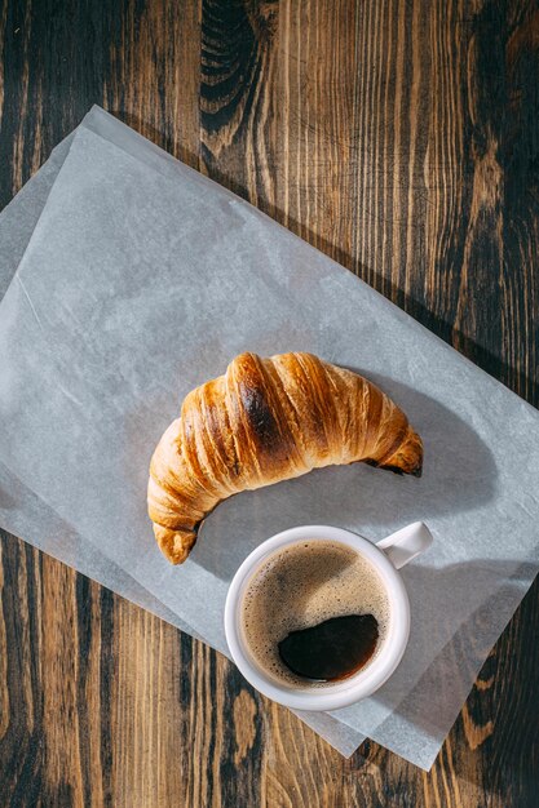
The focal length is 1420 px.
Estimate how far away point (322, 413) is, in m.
0.67
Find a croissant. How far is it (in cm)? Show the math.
Location: (269, 436)
Edge pixels: (150, 480), (385, 395)
Size in pixels = √((385 - 150)² + (480 - 395)²) = 250 px
Actual size ≈ 11.9 cm
Depth = focal length × actual size / size in pixels = 1420 × 11.9 / 250 = 67.6 cm
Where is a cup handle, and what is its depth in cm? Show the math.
Location: (406, 544)
Edge pixels: (385, 554), (429, 531)
Size in pixels = √((429 - 385)² + (554 - 531)²) = 50 px
Actual size ≈ 2.3 cm
Depth = focal length × actual size / size in pixels = 1420 × 2.3 / 50 = 65.3 cm
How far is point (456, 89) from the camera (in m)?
0.72
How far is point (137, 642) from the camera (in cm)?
71.5
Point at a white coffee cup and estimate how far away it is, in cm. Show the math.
Location: (396, 596)
Edge pixels: (251, 682), (429, 532)
Size in pixels = √((429 - 251)² + (682 - 532)²) = 233 px
Actual size ≈ 10.8 cm
Depth = focal length × actual size / size in pixels = 1420 × 10.8 / 233 = 65.8 cm
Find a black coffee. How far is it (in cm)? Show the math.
Location: (314, 613)
Edge pixels: (256, 661), (372, 567)
Size in pixels = √((372 - 256)² + (661 - 567)²) = 149 px
Actual size ≈ 7.1 cm
Depth = focal length × actual size / size in pixels = 1420 × 7.1 / 149 = 67.7 cm
